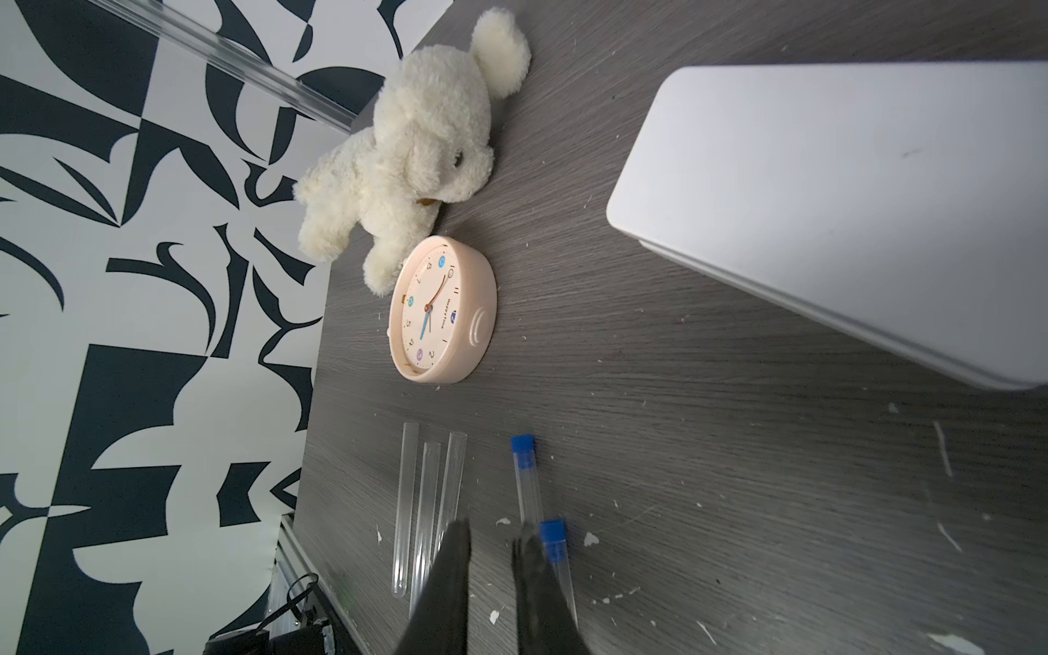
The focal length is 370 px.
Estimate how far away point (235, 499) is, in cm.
61.1
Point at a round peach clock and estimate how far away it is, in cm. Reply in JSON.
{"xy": [442, 310], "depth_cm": 30.8}
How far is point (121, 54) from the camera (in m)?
0.538
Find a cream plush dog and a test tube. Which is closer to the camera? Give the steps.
Cream plush dog: at (416, 162), depth: about 28.0 cm
Test tube: at (529, 496), depth: about 25.0 cm
Depths: 25.0 < 28.0
Closer: test tube
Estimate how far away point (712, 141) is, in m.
0.143
